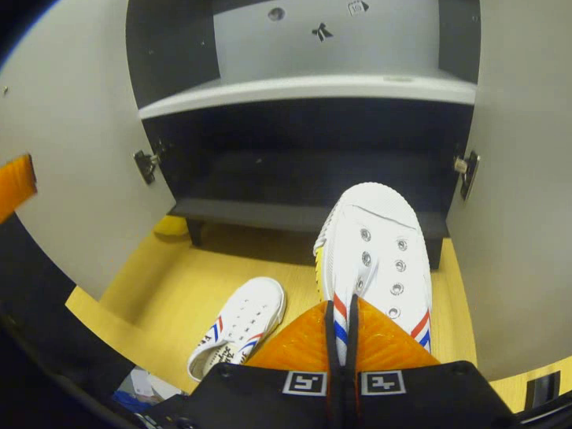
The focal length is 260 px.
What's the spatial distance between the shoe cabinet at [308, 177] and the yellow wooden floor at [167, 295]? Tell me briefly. 0.367 m or so.
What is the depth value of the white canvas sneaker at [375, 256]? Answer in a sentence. It's about 0.152 m away.
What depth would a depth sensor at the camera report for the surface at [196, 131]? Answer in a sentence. It's roughly 0.477 m from the lens.
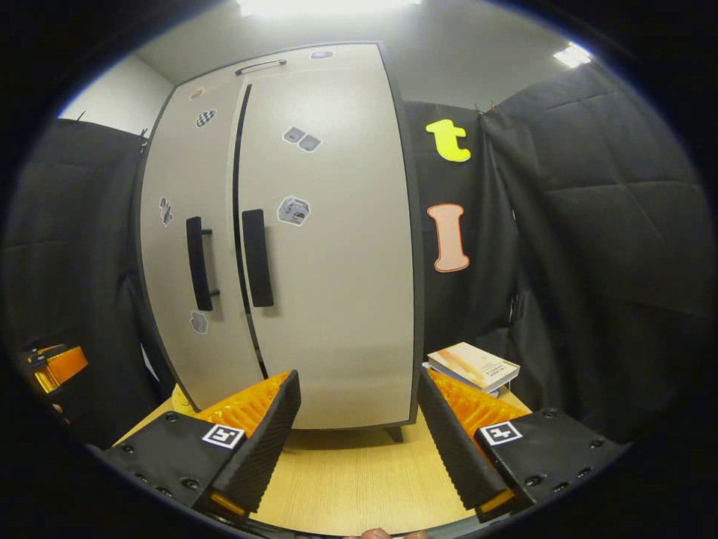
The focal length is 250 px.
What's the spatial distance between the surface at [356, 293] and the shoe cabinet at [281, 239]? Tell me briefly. 0.135 m or so.
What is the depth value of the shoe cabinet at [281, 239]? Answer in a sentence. It's about 0.316 m away.
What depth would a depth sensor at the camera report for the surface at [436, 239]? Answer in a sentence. It's roughly 0.899 m from the lens.
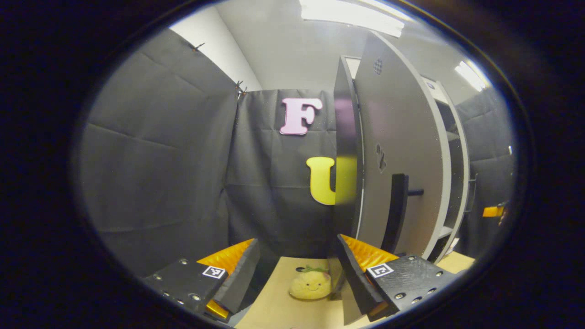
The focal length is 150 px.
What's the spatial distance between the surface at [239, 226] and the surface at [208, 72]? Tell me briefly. 1.163 m or so.
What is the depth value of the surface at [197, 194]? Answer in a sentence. It's about 0.636 m away.
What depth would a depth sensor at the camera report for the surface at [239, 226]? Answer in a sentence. It's roughly 0.837 m from the lens.
